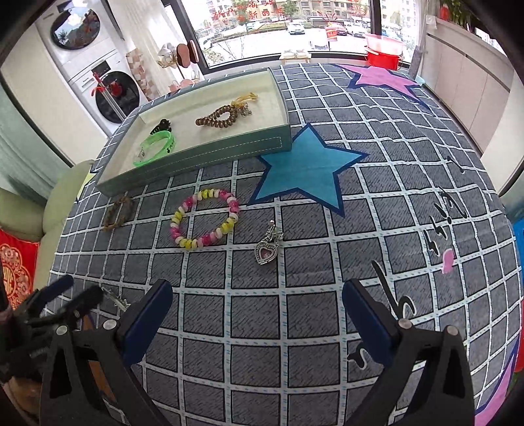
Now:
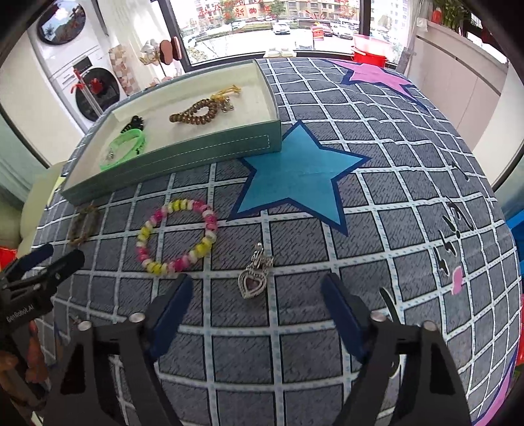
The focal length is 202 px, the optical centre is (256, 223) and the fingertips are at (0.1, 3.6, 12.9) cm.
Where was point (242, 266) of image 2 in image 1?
[258, 240]
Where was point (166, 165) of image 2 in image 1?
[194, 162]
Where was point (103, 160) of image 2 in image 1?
[135, 157]
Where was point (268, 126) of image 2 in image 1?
[280, 130]
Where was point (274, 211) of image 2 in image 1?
[285, 198]
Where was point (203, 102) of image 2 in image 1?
[224, 108]
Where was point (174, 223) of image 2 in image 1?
[202, 208]
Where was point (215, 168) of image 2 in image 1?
[237, 165]
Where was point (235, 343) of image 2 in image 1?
[250, 302]
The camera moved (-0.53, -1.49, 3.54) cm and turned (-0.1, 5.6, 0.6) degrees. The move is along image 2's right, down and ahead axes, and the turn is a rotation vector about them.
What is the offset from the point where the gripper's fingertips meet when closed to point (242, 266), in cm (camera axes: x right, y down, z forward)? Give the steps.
In image 1: (258, 240)
Lens distortion: small
Corrected for the turn = (258, 240) rotated by (0.1, -5.6, -0.6) degrees = (238, 240)
Parallax in y = 240 - 266 = -26 px
Pixels from centre = 240 - 223 = 17 px
Depth = (focal length * move down - pixels from centre * move ahead) / parallax = (202 * (-1.49) - 17 * 3.54) / (-26) = (-300.98 - 60.18) / (-26) = -361.16 / (-26) = 13.9 cm
Right of the camera = (x - centre x) * depth / focal length = (242 - 256) * 13.9 / 202 = -1.0 cm
Down from the camera = (y - centre y) * depth / focal length = (266 - 223) * 13.9 / 202 = 3.0 cm
From the fingertips = (right, down, depth) - fingertips = (-1.0, 3.0, 13.9) - (0.1, 3.6, 12.9) = (-1.1, -0.6, 1.0) cm
Between the fingers? maybe
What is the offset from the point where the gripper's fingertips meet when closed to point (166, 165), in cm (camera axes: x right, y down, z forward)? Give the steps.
In image 1: (194, 162)
Lens distortion: too large to triangulate
Estimated depth ~ 17.4 cm
Right of the camera ~ -8.6 cm
Down from the camera ~ -5.6 cm
From the fingertips = (right, down, depth) - fingertips = (-8.6, -5.6, 17.4) - (0.1, 3.6, 12.9) = (-8.7, -9.2, 4.5) cm
Between the fingers? no
